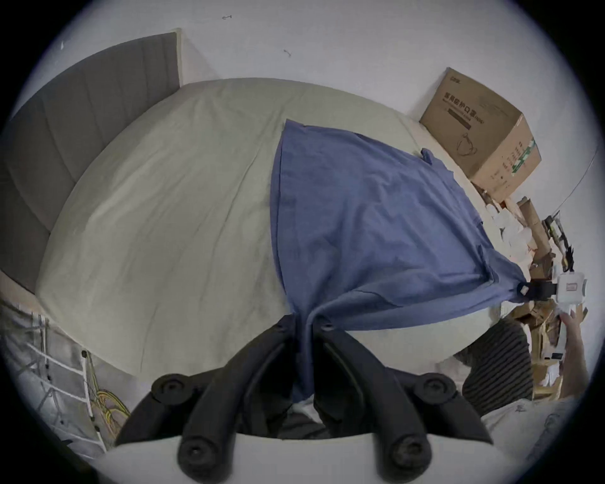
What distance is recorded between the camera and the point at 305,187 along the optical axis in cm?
27.9

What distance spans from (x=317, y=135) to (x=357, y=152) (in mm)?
103

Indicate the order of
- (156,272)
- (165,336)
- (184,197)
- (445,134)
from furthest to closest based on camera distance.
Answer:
1. (445,134)
2. (184,197)
3. (156,272)
4. (165,336)

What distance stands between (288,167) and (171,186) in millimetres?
207

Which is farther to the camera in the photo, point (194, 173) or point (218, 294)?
point (194, 173)

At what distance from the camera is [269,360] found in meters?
0.06

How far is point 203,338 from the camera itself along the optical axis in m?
0.15

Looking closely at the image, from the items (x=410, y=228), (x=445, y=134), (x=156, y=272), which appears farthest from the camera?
(x=445, y=134)

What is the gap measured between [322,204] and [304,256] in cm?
9.3

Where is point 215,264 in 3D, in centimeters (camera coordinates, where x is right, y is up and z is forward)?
(-10.3, -2.6, 19.6)

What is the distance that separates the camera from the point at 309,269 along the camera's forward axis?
210 millimetres

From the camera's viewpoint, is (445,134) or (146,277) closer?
(146,277)

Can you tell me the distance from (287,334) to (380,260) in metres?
0.19

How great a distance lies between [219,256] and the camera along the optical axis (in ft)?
0.66

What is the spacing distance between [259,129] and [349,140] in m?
0.22

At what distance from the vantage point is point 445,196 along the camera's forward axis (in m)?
0.37

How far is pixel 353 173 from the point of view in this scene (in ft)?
1.05

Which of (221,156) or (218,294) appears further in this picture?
(221,156)

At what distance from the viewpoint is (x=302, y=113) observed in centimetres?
44.5

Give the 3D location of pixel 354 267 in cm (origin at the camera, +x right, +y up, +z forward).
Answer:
(6.5, -3.1, 22.1)

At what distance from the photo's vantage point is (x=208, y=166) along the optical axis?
0.893ft

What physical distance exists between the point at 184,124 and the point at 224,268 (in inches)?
17.05

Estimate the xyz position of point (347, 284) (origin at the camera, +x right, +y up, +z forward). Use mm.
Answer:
(54, -50, 210)
